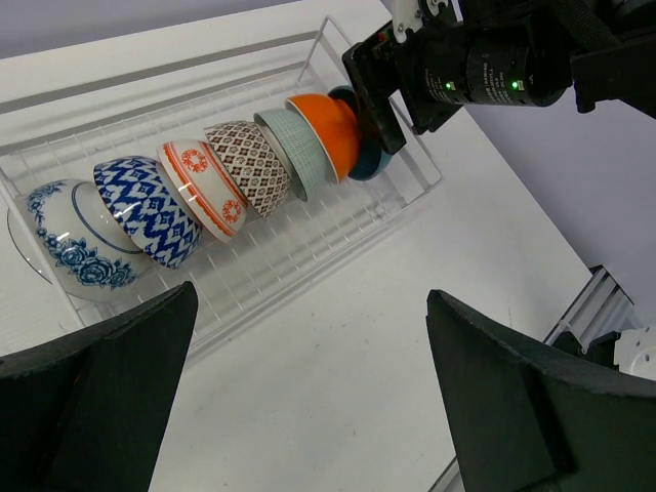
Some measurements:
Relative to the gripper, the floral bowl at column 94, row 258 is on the left.
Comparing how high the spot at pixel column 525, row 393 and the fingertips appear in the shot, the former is lower.
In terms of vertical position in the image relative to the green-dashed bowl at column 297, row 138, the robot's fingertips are further down.
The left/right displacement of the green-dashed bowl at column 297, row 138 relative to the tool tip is 1.1 inches left.
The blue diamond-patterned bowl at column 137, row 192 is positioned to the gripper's left.
